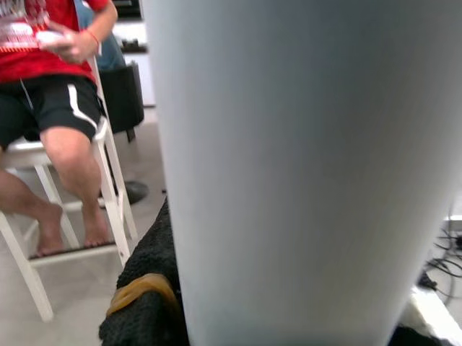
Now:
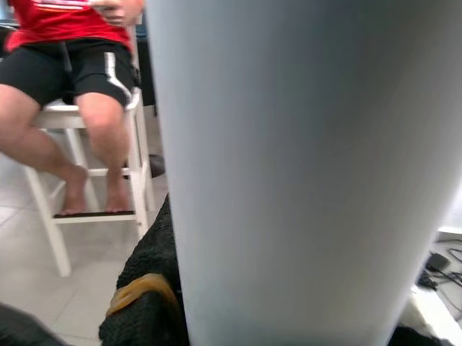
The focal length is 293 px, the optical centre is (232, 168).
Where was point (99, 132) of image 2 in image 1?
[68, 165]
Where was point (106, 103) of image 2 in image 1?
[72, 136]
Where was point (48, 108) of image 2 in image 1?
[11, 148]
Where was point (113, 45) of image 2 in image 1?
[74, 78]
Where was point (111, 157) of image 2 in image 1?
[84, 190]
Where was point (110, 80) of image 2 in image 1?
[73, 113]
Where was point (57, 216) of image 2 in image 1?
[33, 258]
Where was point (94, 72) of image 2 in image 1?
[56, 107]
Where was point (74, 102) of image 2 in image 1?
[39, 139]
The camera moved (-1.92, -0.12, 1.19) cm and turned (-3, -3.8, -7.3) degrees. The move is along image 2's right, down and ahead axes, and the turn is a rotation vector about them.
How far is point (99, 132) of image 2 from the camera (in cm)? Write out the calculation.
In image 1: (68, 165)
Lens distortion: small
With the camera's turn undone = (68, 165) rotated by (3, 3.8, 7.3) degrees = (95, 131)
Shift in x = 95 - 99 = -4 px, too small to triangulate
Estimated depth ≈ 81.6 cm
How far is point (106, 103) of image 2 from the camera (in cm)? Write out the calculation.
In image 1: (72, 136)
Lens distortion: small
With the camera's turn undone = (72, 136) rotated by (3, 3.8, 7.3) degrees = (101, 103)
Shift in x = 101 - 106 = -5 px, too small to triangulate
Estimated depth ≈ 82.3 cm
